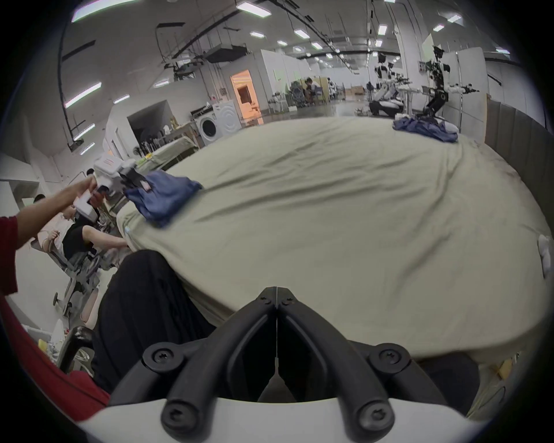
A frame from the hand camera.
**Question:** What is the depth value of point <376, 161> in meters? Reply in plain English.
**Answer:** It's 0.338m away.

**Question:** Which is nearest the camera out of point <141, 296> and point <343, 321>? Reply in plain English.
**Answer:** Point <343, 321>, by the look of it.

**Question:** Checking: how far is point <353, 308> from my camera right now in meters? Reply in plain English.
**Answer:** 0.138m or so.

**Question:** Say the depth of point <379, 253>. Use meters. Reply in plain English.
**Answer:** About 0.174m.

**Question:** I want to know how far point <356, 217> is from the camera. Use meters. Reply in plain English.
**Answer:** 0.225m, roughly.

